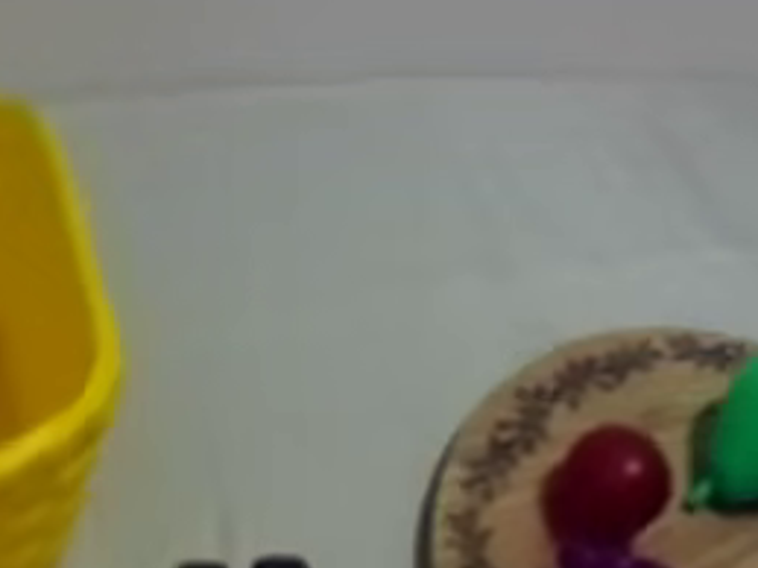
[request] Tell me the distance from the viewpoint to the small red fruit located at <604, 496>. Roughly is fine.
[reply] 47 centimetres
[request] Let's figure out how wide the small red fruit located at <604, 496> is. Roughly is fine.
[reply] 6 centimetres
